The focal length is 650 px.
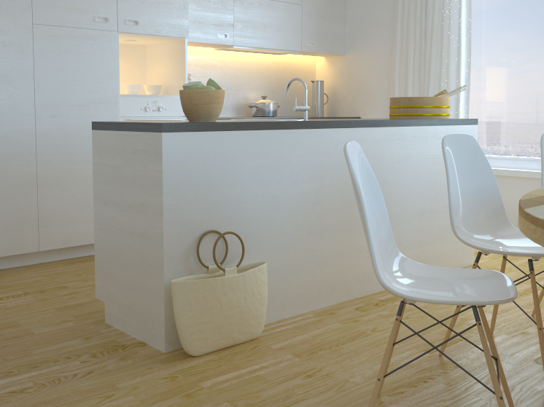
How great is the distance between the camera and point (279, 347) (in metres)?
2.76

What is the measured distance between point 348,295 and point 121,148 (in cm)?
145

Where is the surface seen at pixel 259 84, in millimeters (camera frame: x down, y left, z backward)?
(-1129, 114, -6039)

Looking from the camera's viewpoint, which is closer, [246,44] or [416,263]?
[416,263]

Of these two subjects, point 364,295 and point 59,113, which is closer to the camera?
point 364,295

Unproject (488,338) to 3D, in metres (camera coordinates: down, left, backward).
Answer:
(0.43, -0.69, -2.12)

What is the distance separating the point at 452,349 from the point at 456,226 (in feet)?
1.78

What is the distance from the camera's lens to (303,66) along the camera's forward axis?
6.41m

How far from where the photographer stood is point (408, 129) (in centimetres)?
368

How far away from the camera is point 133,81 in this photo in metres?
5.10

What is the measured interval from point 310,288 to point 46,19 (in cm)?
239

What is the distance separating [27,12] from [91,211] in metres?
1.36

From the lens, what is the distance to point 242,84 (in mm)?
5897

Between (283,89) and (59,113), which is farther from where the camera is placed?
(283,89)

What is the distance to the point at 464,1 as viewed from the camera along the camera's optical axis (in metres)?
5.21

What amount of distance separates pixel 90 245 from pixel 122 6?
1.67m

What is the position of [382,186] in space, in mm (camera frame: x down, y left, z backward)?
(-98, -603, -3565)

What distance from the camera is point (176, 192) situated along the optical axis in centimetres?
264

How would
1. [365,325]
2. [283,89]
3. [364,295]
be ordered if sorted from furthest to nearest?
[283,89] → [364,295] → [365,325]

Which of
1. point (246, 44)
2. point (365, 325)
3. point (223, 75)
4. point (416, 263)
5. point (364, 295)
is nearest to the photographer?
point (416, 263)

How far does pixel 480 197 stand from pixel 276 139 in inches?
36.5

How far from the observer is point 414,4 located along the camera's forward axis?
554 cm

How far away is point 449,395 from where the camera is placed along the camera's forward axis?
2328 mm
